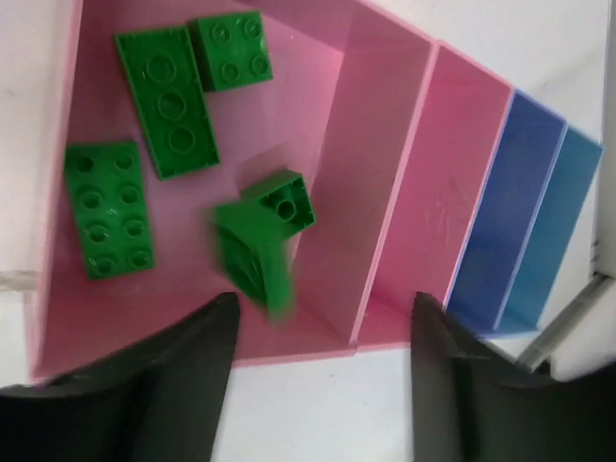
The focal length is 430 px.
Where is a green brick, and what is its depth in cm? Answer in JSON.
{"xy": [158, 58], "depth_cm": 18.7}
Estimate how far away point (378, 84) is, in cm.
23.0
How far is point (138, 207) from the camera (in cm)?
20.5
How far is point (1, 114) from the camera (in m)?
0.17
